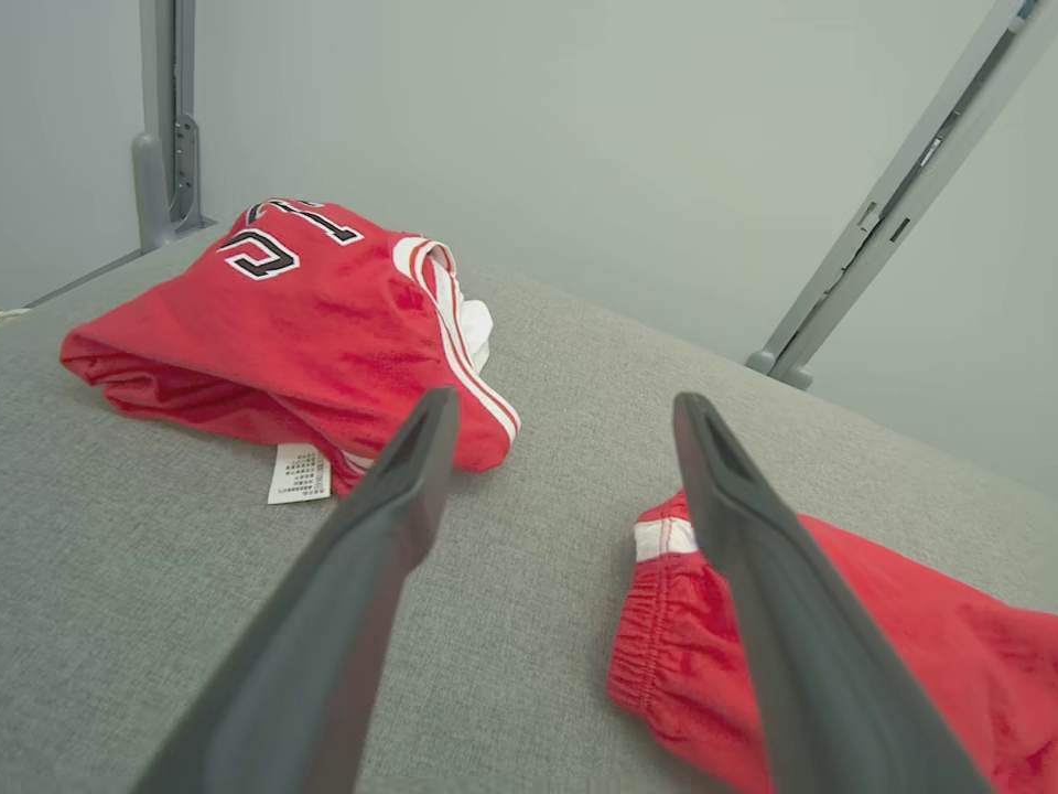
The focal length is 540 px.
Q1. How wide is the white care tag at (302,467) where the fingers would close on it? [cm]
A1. roughly 2.6 cm

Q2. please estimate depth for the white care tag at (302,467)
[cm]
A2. roughly 23.9 cm

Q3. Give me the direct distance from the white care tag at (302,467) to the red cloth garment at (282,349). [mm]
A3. roughly 55 mm

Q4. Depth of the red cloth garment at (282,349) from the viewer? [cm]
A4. roughly 22.0 cm

